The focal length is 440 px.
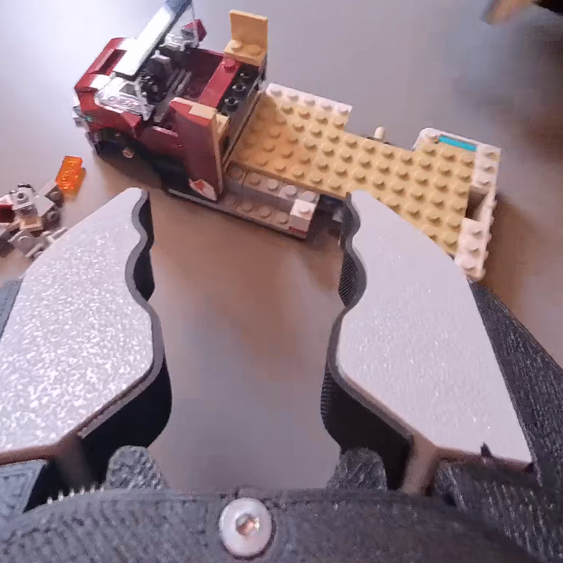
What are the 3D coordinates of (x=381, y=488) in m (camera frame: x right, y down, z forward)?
(0.012, 0.026, 0.062)

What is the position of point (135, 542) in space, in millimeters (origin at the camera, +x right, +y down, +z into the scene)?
(-16, 28, 52)

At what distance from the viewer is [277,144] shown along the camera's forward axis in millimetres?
187

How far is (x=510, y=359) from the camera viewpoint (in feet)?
0.27

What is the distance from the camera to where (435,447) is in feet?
0.22

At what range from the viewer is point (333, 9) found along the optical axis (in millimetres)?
248

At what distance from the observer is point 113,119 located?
16.3 cm

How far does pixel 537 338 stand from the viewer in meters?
0.19

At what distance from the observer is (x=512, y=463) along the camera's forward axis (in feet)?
0.22

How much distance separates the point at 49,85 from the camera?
0.701 ft

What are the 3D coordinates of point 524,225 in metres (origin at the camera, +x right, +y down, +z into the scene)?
(0.107, -0.027, 0.204)

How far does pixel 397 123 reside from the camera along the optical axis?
0.22 m
